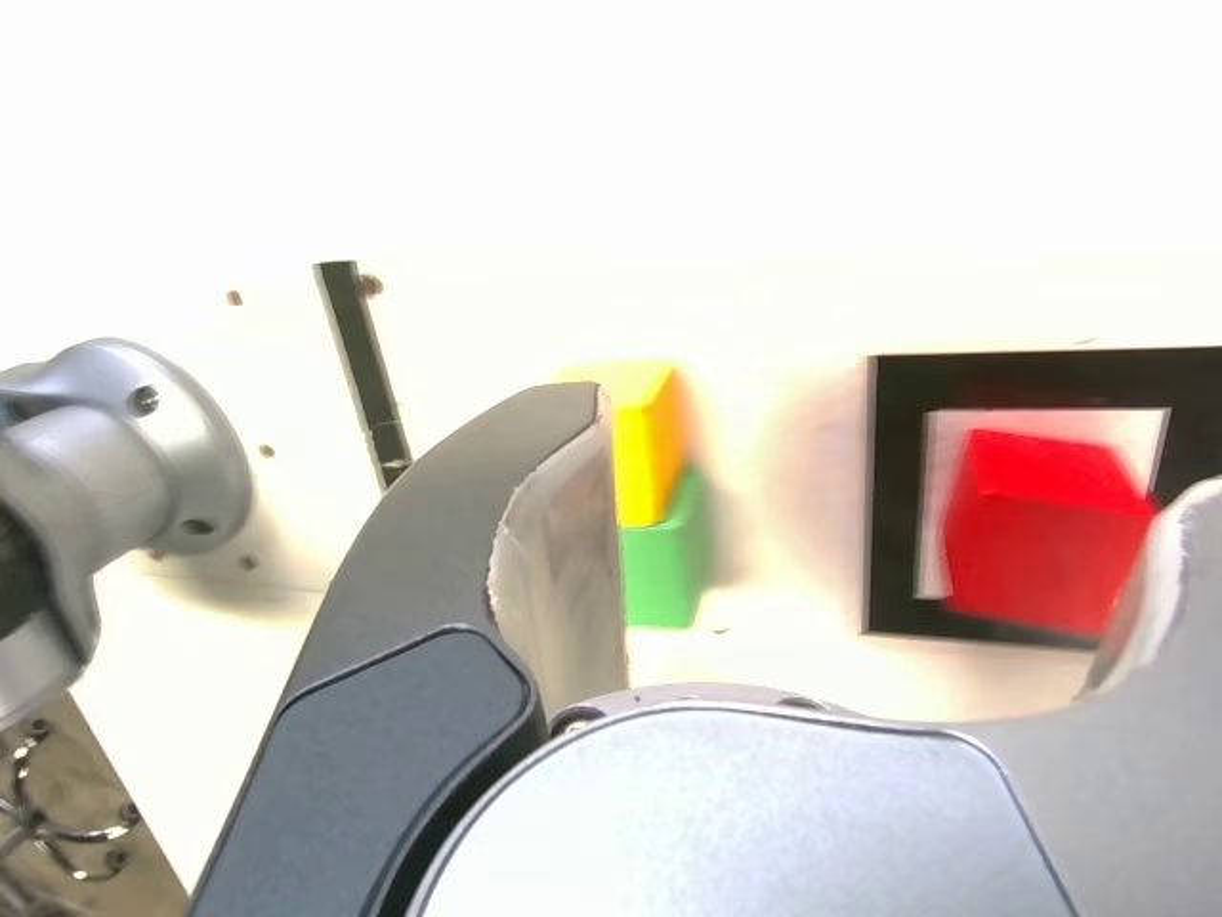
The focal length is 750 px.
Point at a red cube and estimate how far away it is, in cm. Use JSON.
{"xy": [1045, 526], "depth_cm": 19.4}
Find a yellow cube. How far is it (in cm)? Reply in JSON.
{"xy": [652, 438], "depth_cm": 21.8}
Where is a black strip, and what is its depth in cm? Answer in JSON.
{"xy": [337, 276], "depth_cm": 26.8}
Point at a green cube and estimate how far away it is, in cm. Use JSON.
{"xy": [669, 554], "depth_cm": 23.4}
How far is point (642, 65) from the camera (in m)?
0.21
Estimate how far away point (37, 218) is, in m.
0.30
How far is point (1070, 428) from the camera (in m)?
0.22
